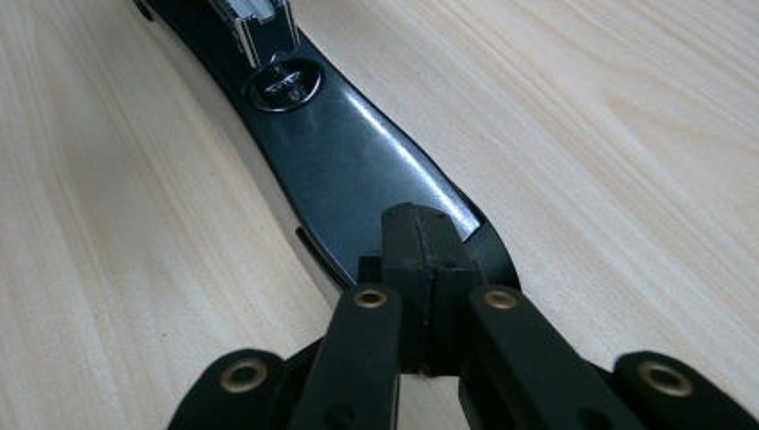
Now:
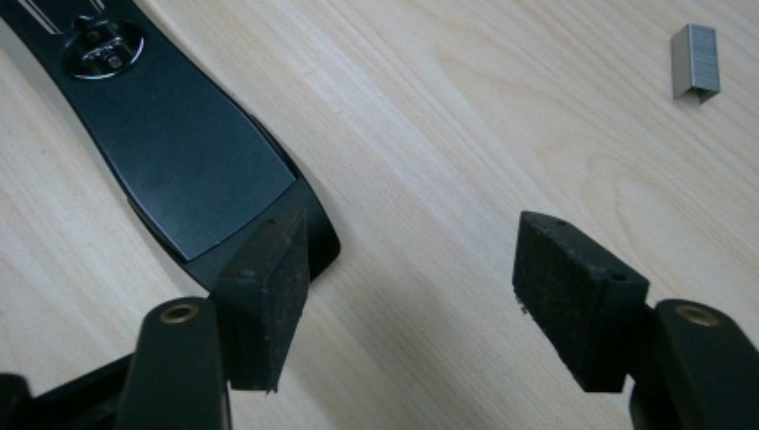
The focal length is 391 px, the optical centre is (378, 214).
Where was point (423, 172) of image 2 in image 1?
[602, 223]
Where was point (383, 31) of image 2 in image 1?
[547, 72]
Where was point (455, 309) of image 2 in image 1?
hidden
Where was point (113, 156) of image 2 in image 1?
[292, 186]
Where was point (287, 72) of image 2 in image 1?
[448, 110]
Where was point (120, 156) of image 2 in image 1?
[299, 187]
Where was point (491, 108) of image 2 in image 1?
[673, 156]
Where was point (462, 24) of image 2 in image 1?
[631, 66]
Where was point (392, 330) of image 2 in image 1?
hidden
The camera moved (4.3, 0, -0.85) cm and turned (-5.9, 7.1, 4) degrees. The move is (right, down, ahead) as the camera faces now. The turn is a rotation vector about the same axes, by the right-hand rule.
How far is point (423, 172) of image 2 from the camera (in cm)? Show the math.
Match in image 1: (602, 223)
Lens distortion: small
With the camera's turn undone = (602, 223) rotated by (5.9, -7.1, -4) degrees = (541, 170)
Parallax in x = 541 − 423 = 118 px
Pixels from centre = 541 − 378 = 163 px
Depth = (focal length × move right − pixels from centre × move ahead) / parallax = (391 × 4.3 − 163 × (-0.85)) / 118 = (1681.3 − (-138.55)) / 118 = 1819.85 / 118 = 15.4 cm
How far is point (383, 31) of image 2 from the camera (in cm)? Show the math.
Match in image 1: (547, 72)
Lens distortion: small
With the camera's turn undone = (547, 72) rotated by (5.9, -7.1, -4) degrees = (487, 22)
Parallax in x = 487 − 383 = 104 px
Pixels from centre = 487 − 378 = 109 px
Depth = (focal length × move right − pixels from centre × move ahead) / parallax = (391 × 4.3 − 109 × (-0.85)) / 104 = (1681.3 − (-92.65)) / 104 = 1773.95 / 104 = 17.1 cm
